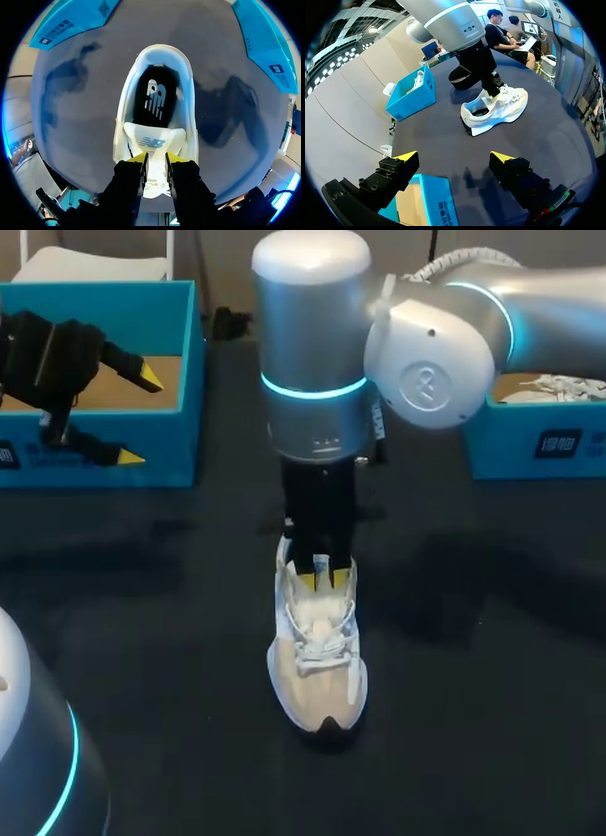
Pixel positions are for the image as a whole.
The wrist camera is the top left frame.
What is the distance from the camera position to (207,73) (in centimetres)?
17.6

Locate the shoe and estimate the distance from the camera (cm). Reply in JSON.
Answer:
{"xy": [124, 126], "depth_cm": 10.6}

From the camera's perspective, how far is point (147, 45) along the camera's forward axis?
0.544 ft

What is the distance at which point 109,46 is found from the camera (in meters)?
0.163

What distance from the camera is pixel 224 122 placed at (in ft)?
0.645

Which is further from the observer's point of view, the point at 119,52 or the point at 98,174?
the point at 98,174

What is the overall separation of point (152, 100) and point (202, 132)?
0.135 metres

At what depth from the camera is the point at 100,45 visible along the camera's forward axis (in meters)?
0.161

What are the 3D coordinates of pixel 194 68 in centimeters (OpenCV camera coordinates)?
(7.6, -9.5, 17.5)

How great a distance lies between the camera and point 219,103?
0.188m

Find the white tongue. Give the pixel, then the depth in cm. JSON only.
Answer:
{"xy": [152, 141], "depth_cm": 10.5}

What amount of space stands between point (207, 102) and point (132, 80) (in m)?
0.159

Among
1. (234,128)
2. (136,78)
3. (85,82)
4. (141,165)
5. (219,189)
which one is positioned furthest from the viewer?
(219,189)

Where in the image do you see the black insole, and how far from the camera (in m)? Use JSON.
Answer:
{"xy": [155, 96], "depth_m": 0.144}

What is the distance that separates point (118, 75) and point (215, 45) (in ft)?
0.758

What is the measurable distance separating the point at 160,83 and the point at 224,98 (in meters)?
0.156

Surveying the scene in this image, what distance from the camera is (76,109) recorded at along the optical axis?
192mm

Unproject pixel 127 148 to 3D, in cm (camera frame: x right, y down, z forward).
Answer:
(-3.5, 3.7, 10.7)

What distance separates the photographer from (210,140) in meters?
0.205

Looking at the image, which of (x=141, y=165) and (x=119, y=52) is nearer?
(x=141, y=165)
